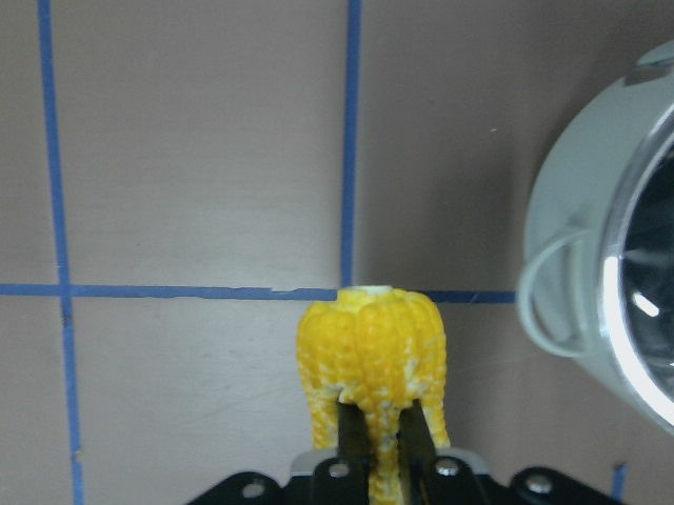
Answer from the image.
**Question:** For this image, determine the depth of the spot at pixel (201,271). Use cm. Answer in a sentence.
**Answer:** Looking through the camera, the spot at pixel (201,271) is about 40.3 centimeters away.

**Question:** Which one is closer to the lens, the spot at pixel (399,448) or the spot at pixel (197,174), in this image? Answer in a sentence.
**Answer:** In the depth comparison of the spot at pixel (399,448) and the spot at pixel (197,174), the closer one is the spot at pixel (399,448).

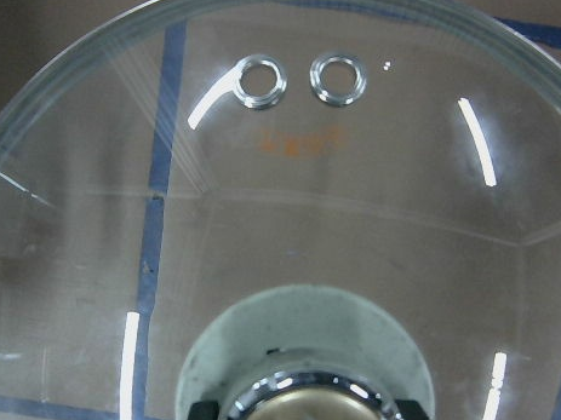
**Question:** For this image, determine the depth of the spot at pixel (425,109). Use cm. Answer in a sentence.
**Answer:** Looking through the camera, the spot at pixel (425,109) is about 27.6 centimeters away.

